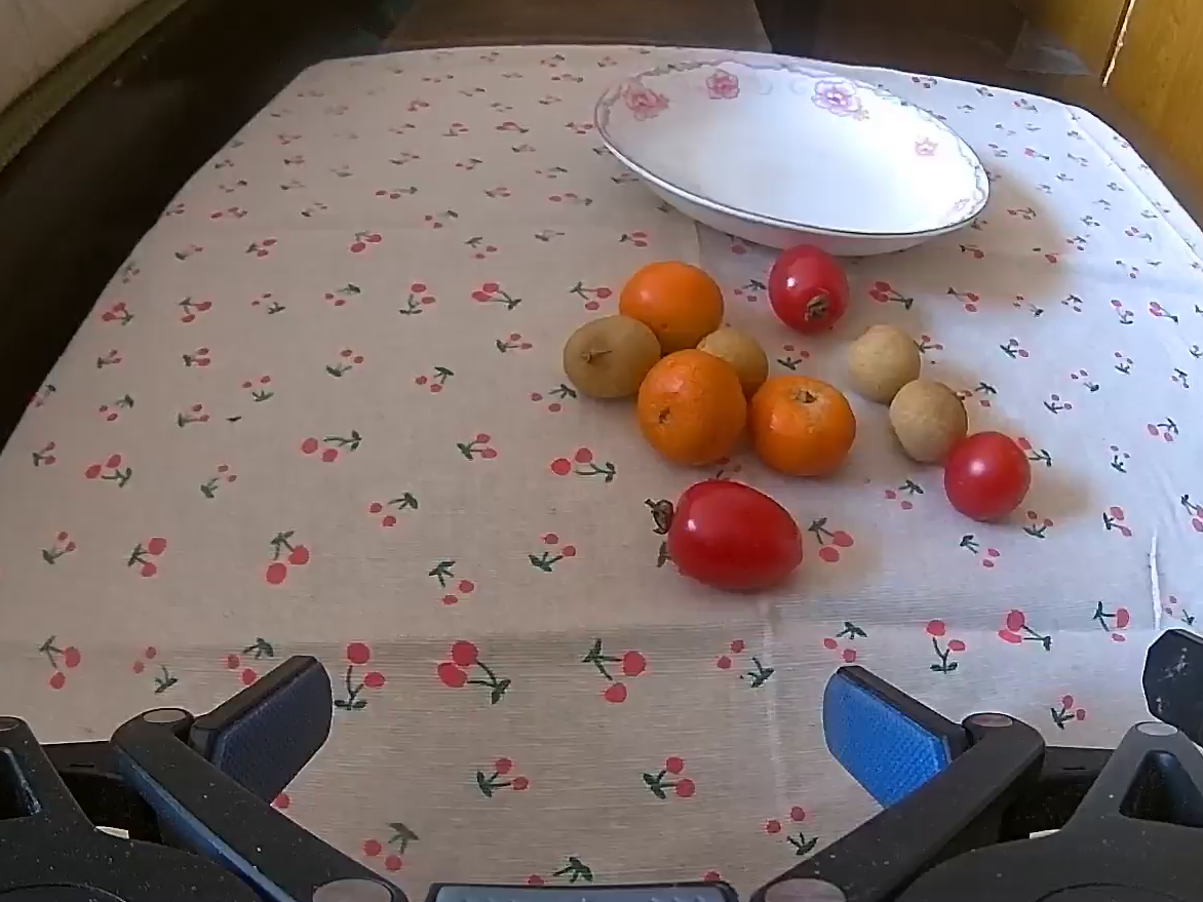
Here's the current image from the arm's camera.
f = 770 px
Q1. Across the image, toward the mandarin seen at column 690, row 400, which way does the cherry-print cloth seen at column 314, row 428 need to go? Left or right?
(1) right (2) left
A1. (1) right

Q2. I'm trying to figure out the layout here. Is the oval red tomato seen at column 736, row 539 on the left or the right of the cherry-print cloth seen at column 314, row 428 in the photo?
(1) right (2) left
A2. (1) right

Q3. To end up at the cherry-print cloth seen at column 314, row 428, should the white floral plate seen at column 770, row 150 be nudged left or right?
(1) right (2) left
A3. (2) left

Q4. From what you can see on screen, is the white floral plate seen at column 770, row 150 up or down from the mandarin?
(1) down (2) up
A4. (2) up

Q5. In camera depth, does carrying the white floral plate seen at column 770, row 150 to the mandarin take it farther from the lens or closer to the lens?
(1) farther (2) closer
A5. (2) closer

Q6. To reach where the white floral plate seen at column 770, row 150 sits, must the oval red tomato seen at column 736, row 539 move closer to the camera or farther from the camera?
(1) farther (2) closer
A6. (1) farther

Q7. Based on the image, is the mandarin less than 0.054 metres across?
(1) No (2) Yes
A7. (2) Yes

